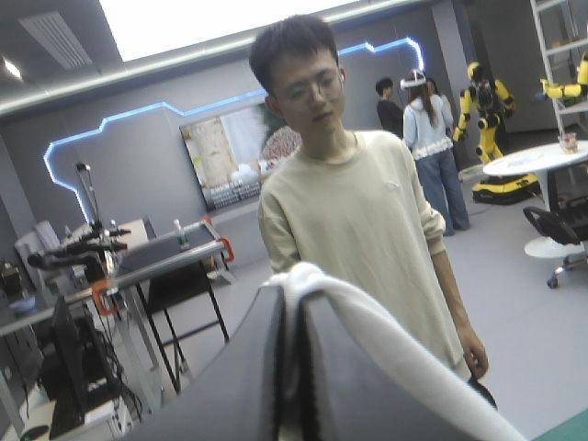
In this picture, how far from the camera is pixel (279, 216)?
117.2 centimeters.
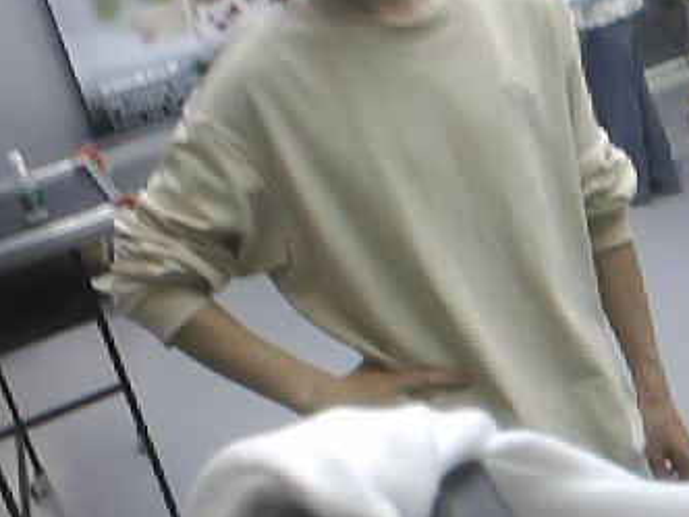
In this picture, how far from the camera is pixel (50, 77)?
604.6 centimeters.
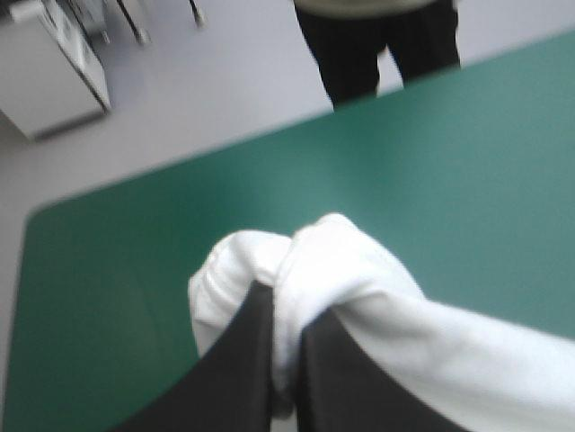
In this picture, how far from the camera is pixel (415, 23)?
98.5 centimeters.
